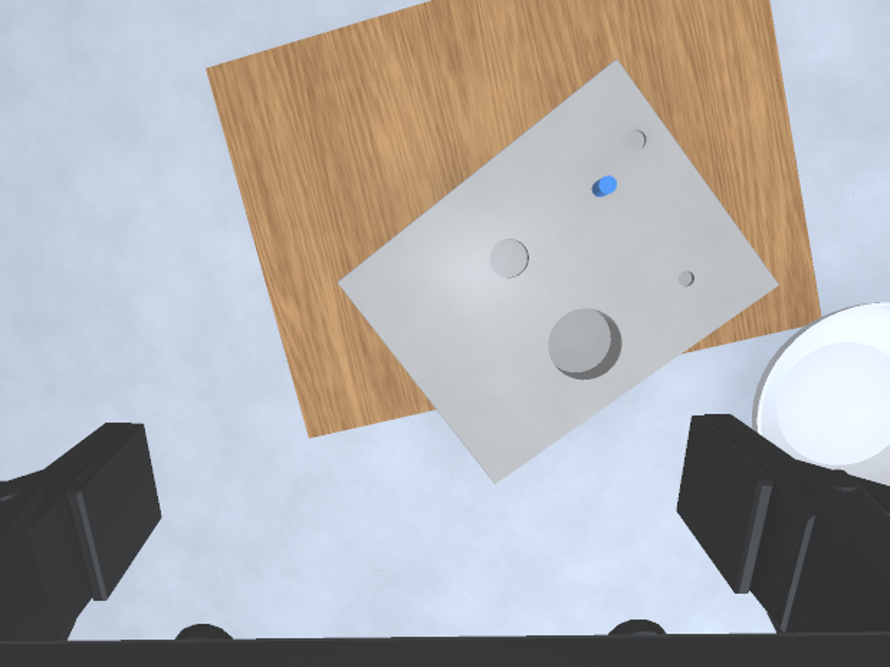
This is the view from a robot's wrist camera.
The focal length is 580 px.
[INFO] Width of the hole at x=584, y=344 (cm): 4.3
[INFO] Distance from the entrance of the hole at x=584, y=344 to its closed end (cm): 2.4
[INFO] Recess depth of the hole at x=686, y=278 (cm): 0.4
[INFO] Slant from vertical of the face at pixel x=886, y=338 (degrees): 58
